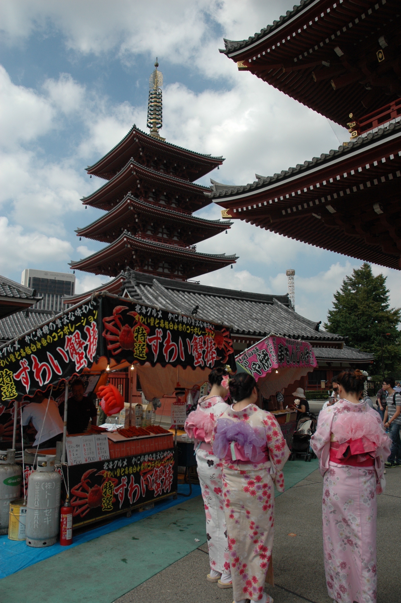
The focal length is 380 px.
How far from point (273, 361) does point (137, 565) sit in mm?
4423

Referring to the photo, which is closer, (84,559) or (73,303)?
(84,559)

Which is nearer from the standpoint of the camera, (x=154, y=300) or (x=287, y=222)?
(x=287, y=222)

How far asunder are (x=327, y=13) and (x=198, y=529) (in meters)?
8.36

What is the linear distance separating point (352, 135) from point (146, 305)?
5.35m

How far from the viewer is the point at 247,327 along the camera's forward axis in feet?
35.5

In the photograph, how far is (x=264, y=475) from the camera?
292 cm

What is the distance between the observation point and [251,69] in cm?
844

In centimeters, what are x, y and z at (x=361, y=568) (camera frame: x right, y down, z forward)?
(119, 197, 278)

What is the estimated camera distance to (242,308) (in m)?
13.0

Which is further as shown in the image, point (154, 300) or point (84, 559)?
point (154, 300)

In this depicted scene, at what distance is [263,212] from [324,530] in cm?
631

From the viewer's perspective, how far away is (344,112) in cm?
941

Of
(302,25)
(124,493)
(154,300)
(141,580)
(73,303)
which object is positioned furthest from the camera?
(73,303)

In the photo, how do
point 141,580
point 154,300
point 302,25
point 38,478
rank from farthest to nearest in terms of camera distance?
point 154,300 > point 302,25 > point 38,478 > point 141,580

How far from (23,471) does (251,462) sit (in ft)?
11.2

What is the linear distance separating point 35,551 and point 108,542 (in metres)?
0.74

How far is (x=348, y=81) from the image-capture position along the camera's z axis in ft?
25.4

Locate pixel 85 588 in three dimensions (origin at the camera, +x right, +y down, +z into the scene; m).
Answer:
(-0.99, 2.46, 3.21)

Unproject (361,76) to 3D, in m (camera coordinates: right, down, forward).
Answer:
(3.26, -4.55, 7.59)

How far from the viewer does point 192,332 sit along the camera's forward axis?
17.8 ft

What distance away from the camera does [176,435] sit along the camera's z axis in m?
6.62

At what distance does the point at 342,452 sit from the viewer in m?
2.93
